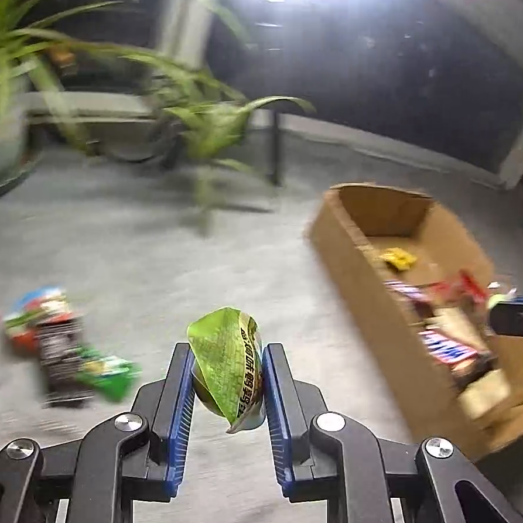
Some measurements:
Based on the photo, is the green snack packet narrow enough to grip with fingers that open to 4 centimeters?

yes

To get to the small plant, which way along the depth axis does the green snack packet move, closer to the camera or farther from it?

farther

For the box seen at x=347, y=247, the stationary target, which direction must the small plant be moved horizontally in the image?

right

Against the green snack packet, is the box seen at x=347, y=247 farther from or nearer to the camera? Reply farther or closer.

farther

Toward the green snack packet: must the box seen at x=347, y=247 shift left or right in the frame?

left

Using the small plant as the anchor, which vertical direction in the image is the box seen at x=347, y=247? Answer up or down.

down

